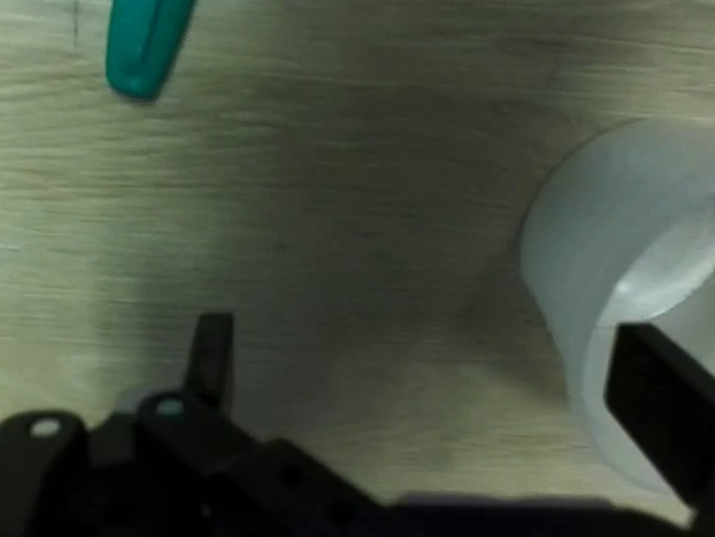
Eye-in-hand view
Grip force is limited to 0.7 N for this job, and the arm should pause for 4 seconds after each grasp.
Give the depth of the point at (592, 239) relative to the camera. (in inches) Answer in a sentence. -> Seen from the camera, the point at (592, 239) lies at a depth of 8.2 inches.
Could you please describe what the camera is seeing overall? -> The view looks down on a pale, wood-grained surface with a whitish, hollow container at the right and the rounded end of a teal object at the top left. Dark gripper parts reach in along the bottom and right edges, and a soft shadow falls across the middle.
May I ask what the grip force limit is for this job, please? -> The grip force limit for this job is 0.7 N.
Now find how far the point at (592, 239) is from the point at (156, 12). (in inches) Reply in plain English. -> Straight-line distance, the point at (156, 12) to the point at (592, 239): 5.4 inches.
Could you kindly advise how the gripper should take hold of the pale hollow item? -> Please close the fingers gently on its wall, with one inside and one outside, so it isn't squashed or tipped.
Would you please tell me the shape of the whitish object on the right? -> Round and hollow, like a cup
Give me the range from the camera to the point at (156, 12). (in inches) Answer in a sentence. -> The distance from the camera to the point at (156, 12) is 7.7 inches.
